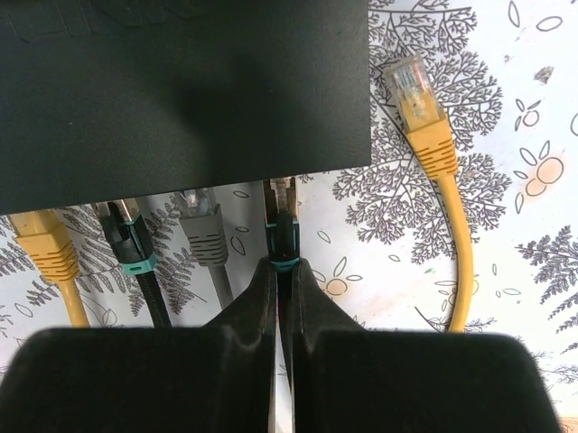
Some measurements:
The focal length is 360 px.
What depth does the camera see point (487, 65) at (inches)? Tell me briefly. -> Roughly 4.5 inches.
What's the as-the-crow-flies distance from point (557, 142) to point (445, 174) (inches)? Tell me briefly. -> roughly 1.7 inches
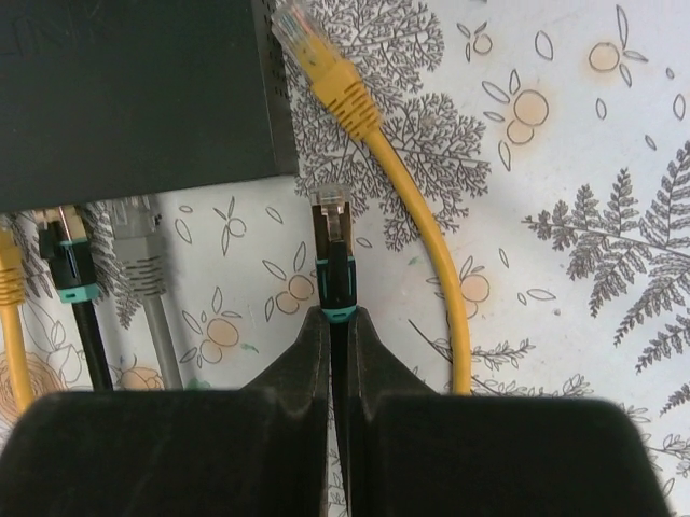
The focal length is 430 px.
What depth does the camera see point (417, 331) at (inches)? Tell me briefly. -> Roughly 5.9 inches.
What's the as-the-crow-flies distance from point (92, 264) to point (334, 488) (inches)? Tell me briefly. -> roughly 5.0 inches
